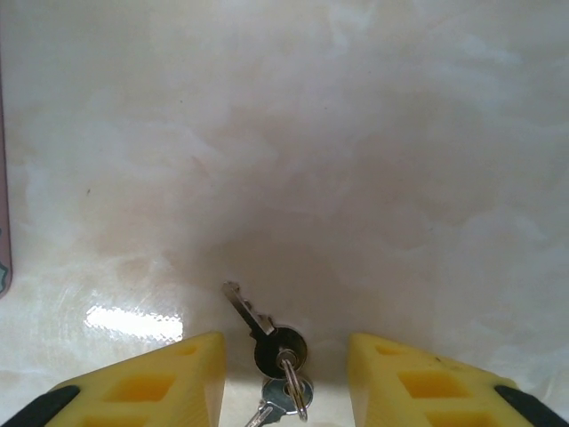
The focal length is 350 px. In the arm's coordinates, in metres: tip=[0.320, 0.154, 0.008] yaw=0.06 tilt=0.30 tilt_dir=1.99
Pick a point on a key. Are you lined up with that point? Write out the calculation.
Key: pixel (277, 405)
Spot straight below the gripper: (287, 349)
Offset right in the image ≈ -0.002 m
Offset up in the image ≈ -0.018 m
Image right, in the arm's axes = (cos(yaw), sin(yaw)) = (cos(0.06), sin(0.06)) = (0.998, 0.060)
Image up, in the arm's axes = (-sin(yaw), cos(yaw)) = (-0.060, 0.998)
Move = offset right × image right + offset up × image up = -0.002 × (0.998, 0.060) + (-0.018) × (-0.060, 0.998) = (-0.001, -0.018) m
Goal = tip + move = (0.320, 0.154) + (-0.001, -0.018) = (0.319, 0.136) m
Distance to move = √((-0.001)² + (-0.018)²) = 0.018 m
Lined up (within 0.02 m)? 0.018 < 0.02, so yes
